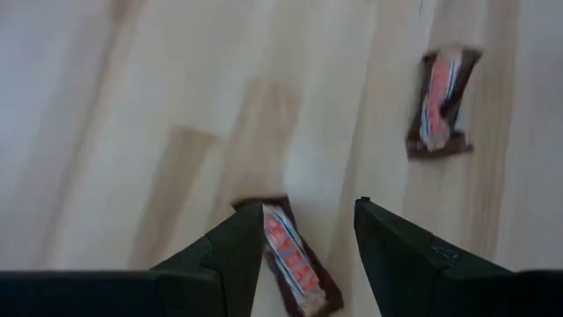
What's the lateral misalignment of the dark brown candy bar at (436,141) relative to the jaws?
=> Right by 10 centimetres.
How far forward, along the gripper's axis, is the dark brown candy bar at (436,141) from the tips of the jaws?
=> Around 10 centimetres.
